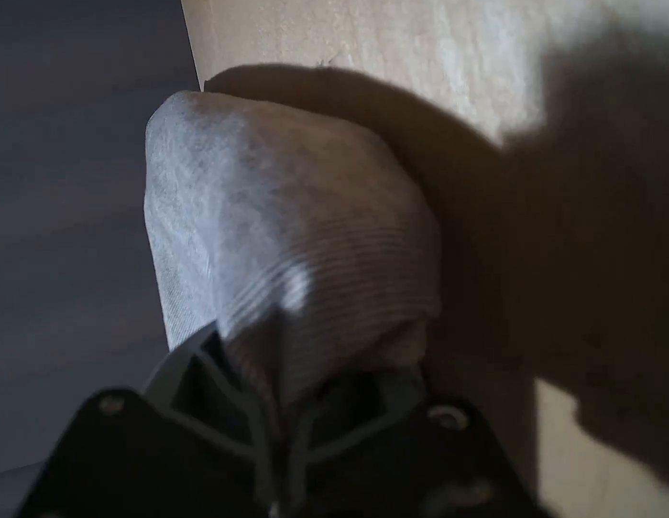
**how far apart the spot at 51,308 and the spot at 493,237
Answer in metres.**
Around 0.873 metres

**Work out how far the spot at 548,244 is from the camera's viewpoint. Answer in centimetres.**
Around 8.5 centimetres

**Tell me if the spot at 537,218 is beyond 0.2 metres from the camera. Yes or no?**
No

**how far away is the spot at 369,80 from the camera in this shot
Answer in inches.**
Around 4.5 inches

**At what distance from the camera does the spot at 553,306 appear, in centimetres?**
Around 8.9 centimetres

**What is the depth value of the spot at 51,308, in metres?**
Around 0.780 metres

